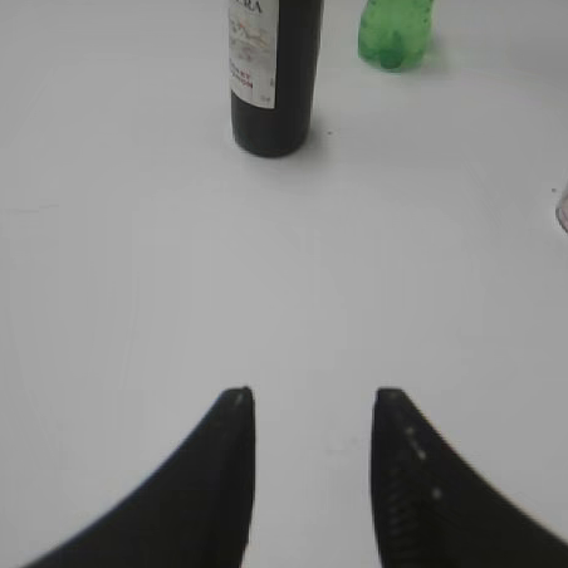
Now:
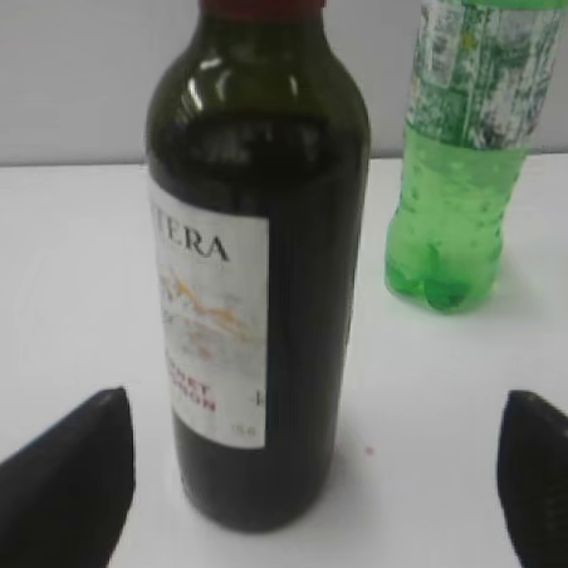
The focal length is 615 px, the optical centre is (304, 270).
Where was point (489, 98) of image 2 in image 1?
out of view
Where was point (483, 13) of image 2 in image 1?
out of view
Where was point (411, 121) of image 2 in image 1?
out of view
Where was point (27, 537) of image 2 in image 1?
on the gripper
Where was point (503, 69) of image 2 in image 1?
out of view
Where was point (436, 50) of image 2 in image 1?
out of view
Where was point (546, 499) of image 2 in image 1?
on the gripper
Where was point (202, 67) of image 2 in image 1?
out of view
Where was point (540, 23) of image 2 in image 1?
out of view
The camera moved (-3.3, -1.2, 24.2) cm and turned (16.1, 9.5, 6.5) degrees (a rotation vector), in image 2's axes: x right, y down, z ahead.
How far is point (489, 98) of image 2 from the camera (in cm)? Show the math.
In image 1: out of view, so can't triangulate
Depth ≈ 25.6 cm
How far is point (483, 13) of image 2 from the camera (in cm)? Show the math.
In image 1: out of view, so can't triangulate
Depth ≈ 24.0 cm
